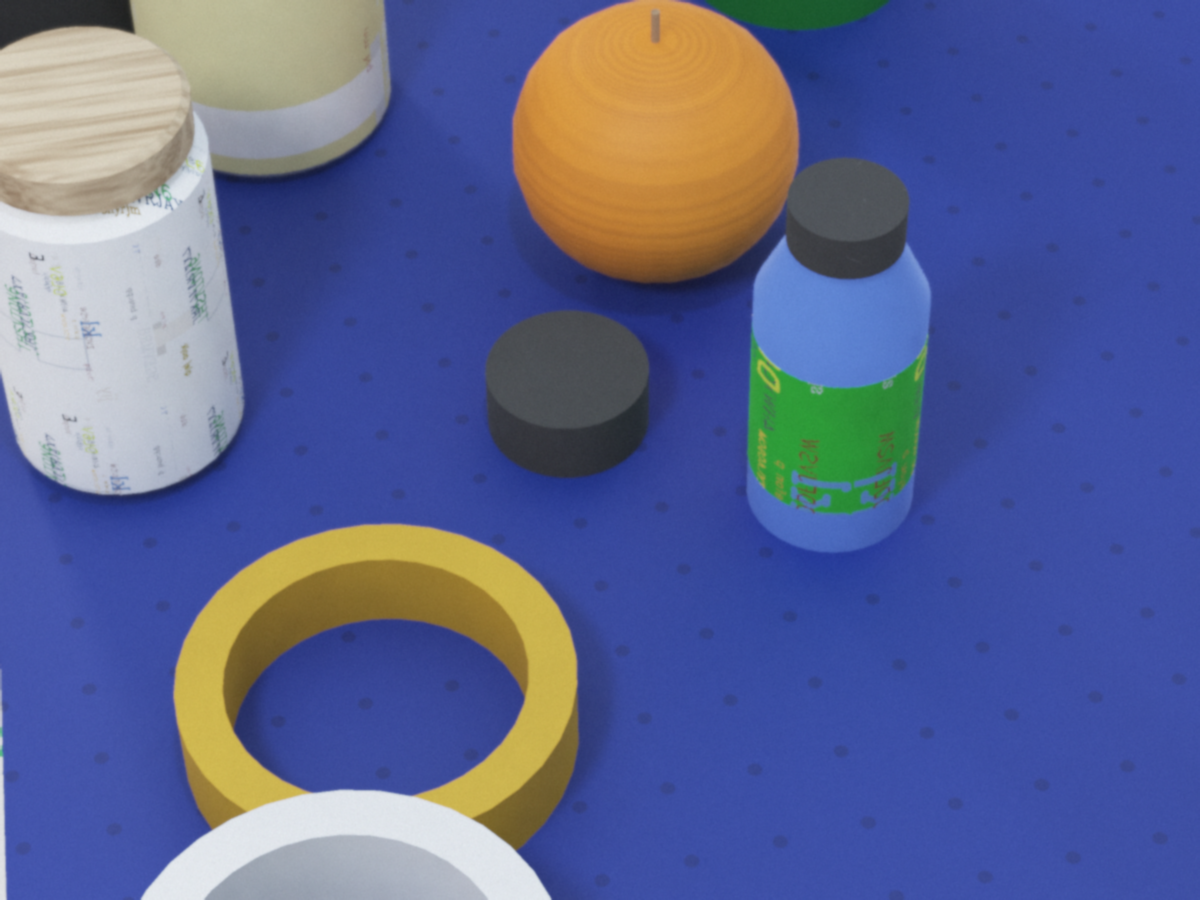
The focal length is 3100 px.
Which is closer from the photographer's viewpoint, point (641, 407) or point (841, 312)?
point (841, 312)

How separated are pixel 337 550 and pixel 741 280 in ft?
0.539

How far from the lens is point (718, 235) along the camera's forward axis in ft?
2.806

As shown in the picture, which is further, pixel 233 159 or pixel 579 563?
pixel 233 159

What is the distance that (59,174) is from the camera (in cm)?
75.3

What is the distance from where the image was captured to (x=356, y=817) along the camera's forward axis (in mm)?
710

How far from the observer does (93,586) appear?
820 mm

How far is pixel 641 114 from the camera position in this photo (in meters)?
0.840

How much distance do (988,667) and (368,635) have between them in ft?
0.528

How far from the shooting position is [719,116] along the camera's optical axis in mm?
843

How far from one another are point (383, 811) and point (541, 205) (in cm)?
21.7

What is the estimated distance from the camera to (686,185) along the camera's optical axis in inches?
33.16

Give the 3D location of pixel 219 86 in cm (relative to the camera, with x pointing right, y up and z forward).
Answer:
(-11.0, 10.5, 89.5)

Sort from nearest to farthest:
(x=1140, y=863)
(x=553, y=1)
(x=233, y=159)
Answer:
(x=1140, y=863) < (x=233, y=159) < (x=553, y=1)

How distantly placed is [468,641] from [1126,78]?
294mm

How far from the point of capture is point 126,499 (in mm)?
840

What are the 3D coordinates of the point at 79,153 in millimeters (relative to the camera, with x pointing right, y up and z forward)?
(-127, 72, 757)
